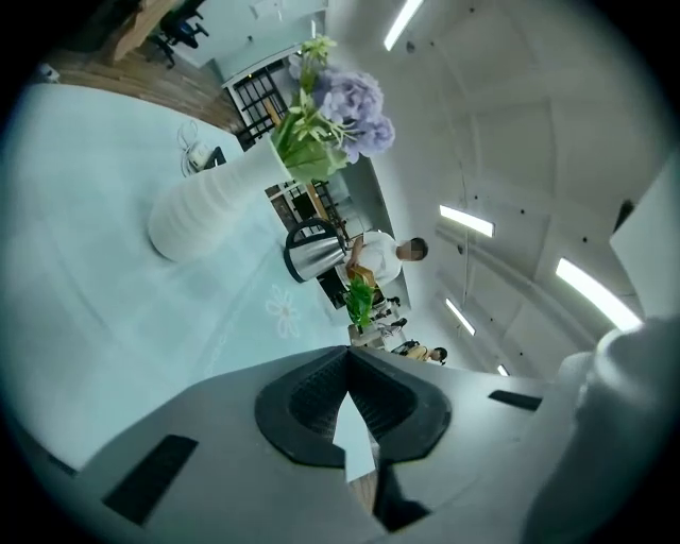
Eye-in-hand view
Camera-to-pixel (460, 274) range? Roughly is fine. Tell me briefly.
Close to 373 centimeters.

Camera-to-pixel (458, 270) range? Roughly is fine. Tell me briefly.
Close to 376 centimeters.

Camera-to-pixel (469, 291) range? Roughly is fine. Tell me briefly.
Close to 365 centimeters.

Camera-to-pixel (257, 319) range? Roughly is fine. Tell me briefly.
Close to 30 centimeters.

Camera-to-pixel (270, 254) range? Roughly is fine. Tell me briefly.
Close to 47 centimeters.

